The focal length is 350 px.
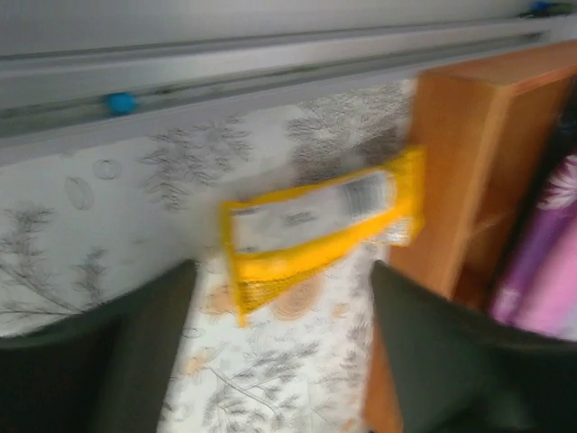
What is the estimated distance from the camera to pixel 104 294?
0.422 feet

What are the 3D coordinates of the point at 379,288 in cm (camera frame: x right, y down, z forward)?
(3.3, 2.5, 13.0)

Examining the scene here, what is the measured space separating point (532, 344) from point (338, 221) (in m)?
0.102

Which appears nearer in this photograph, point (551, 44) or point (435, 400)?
point (435, 400)

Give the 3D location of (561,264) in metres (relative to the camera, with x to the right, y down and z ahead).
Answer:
(0.160, 0.026, 0.204)

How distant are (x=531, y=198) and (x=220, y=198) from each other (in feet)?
0.656

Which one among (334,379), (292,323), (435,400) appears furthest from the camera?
(334,379)

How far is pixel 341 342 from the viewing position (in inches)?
10.48

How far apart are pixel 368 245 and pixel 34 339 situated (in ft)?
0.639

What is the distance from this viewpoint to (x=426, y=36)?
17.7cm

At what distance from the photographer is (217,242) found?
0.152 metres

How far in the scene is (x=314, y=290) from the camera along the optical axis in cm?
21.4

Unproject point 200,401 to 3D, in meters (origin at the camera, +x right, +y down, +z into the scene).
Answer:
(-0.049, 0.099, 0.190)

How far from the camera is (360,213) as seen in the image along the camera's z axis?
0.163 m

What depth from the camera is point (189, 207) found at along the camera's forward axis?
136 millimetres

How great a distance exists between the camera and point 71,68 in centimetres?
9.5

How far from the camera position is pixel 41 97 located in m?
0.094

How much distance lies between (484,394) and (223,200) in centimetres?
11.2

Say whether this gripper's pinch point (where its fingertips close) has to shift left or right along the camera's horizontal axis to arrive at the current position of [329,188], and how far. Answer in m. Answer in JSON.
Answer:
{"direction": "right", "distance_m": 0.021}

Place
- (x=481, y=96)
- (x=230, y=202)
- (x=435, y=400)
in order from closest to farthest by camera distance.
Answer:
(x=435, y=400) → (x=230, y=202) → (x=481, y=96)

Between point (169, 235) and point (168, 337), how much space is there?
4.2cm

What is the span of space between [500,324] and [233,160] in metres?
0.105

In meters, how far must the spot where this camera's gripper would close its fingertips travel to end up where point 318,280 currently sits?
0.069

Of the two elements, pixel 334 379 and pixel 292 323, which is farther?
pixel 334 379

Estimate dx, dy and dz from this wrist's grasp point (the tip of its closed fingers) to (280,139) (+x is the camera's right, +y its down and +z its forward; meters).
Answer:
(0.000, -0.054, 0.002)

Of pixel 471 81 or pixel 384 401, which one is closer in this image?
pixel 471 81

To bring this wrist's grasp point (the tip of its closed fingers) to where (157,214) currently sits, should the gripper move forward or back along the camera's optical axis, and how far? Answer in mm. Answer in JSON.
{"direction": "back", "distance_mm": 20}
